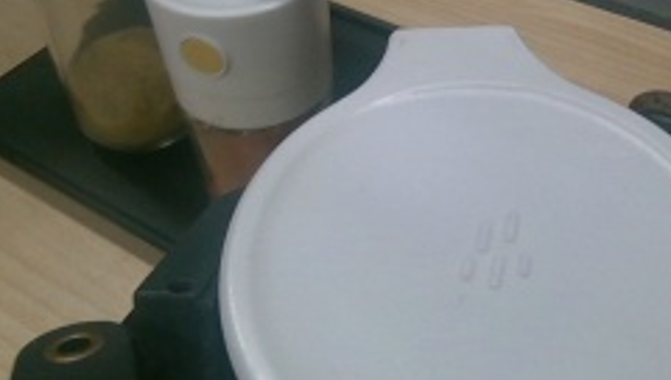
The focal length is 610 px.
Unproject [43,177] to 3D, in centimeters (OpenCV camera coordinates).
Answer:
(-14.8, -0.7, 33.1)

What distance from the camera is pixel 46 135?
0.343 m

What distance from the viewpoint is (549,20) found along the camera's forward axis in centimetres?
42.0

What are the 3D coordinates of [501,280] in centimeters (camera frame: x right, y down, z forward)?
(2.0, 1.1, 7.2)

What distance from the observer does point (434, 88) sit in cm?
9.1

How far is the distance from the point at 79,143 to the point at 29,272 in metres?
0.073

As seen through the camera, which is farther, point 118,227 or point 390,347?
point 118,227

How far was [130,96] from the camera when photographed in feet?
1.019

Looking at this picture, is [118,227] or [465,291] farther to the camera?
[118,227]

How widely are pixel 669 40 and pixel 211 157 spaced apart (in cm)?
33.6

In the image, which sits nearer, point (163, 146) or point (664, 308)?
point (664, 308)

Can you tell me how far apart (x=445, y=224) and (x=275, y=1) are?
0.142 m

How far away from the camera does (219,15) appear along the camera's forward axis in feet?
0.641

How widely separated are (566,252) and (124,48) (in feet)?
0.867

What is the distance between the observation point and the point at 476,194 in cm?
8.0

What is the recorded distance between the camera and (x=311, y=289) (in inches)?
2.89

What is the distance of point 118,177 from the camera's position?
1.062 feet

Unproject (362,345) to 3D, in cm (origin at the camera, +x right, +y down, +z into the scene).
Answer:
(0.3, 1.7, 6.8)

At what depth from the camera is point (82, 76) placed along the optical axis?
0.304 metres
